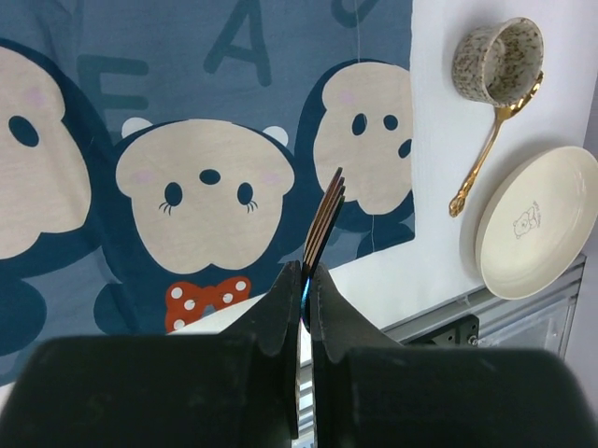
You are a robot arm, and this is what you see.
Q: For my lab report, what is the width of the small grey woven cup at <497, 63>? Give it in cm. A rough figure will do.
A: 8 cm
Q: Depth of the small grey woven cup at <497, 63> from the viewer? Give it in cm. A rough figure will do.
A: 35 cm
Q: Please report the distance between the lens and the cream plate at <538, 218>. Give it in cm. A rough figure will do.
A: 47 cm
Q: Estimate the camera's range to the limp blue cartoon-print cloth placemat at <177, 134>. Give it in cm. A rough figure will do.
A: 27 cm
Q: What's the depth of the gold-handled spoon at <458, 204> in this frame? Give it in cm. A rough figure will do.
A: 41 cm
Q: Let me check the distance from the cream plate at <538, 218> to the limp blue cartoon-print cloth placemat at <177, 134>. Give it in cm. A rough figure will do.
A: 45 cm
